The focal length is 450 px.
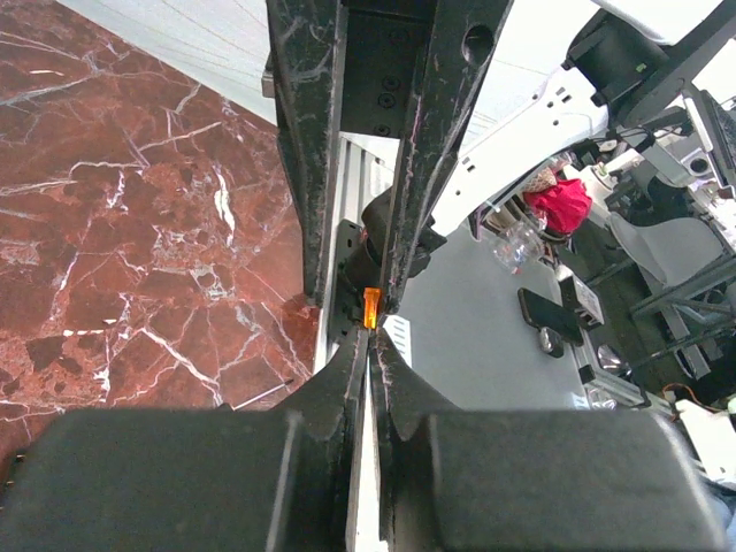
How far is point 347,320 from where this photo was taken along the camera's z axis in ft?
1.702

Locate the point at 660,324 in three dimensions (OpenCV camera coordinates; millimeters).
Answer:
(2069, 337, 3169)

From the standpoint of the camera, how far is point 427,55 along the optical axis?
0.118m

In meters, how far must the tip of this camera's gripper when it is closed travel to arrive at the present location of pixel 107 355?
0.292

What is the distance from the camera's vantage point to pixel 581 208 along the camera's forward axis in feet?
2.752

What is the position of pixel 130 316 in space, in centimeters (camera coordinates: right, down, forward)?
(-20.5, 3.4, 38.4)

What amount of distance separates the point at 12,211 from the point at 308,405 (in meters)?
0.420

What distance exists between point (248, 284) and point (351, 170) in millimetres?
311

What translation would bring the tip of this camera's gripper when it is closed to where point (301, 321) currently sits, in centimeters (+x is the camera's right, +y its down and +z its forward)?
(-6.7, 3.0, 33.8)

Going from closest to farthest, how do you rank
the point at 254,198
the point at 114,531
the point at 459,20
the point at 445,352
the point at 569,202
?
the point at 114,531 < the point at 459,20 < the point at 254,198 < the point at 445,352 < the point at 569,202

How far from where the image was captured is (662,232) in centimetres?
191.9

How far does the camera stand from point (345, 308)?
0.527 metres

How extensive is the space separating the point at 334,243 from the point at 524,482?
567 millimetres

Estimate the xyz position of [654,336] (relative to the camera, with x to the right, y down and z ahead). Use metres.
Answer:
(1.926, 0.398, 3.011)

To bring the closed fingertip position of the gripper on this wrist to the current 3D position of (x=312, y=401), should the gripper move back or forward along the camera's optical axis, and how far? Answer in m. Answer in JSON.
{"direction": "back", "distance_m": 0.064}

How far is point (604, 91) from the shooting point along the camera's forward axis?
39.0 centimetres

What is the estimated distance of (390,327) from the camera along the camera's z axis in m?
0.554

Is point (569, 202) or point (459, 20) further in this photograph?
point (569, 202)

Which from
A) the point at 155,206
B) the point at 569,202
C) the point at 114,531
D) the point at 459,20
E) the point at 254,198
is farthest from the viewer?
the point at 569,202

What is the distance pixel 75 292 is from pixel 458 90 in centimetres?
37.1

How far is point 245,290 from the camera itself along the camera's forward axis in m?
0.468

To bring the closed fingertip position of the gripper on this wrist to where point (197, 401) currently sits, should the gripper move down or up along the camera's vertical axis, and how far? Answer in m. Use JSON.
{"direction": "down", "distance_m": 0.086}

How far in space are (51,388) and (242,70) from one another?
524 millimetres

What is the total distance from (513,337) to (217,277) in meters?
0.461

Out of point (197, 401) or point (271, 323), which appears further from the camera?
point (271, 323)

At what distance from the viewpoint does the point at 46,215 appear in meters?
0.391
